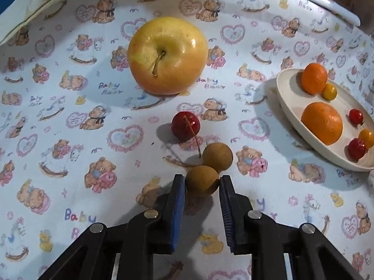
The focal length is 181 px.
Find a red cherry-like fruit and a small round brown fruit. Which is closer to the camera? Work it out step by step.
Red cherry-like fruit: at (185, 126), depth: about 15.7 cm
Small round brown fruit: at (202, 178), depth: about 11.7 cm
Compare the depths: 11.7 < 15.7
Closer: small round brown fruit
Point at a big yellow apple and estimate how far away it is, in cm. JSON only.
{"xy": [167, 54], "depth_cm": 16.3}
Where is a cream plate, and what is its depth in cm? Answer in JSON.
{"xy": [331, 158], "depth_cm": 14.6}
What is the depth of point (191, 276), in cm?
9.1
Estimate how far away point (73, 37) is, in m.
0.167
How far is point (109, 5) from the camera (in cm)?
15.6
